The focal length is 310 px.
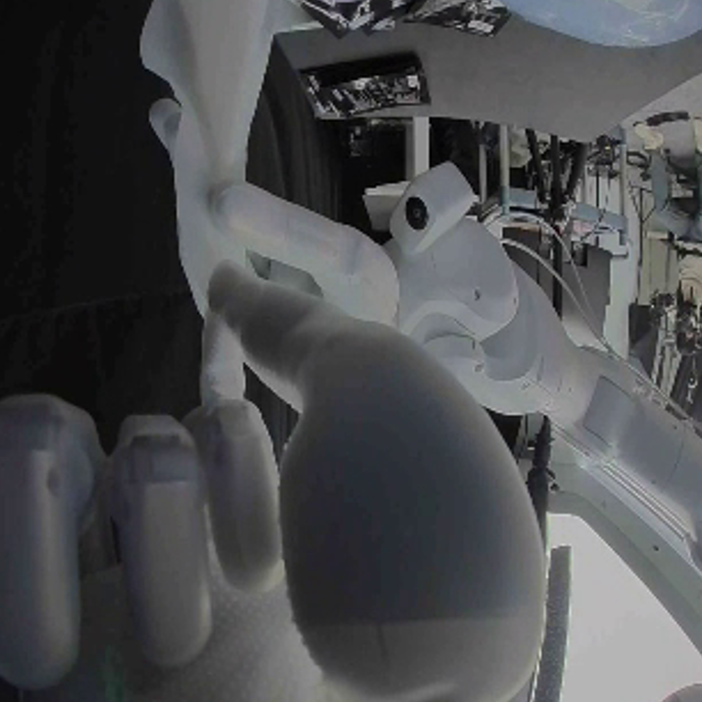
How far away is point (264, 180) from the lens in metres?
1.010

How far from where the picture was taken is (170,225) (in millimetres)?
556

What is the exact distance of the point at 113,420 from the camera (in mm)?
432

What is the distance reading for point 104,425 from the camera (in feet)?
1.335
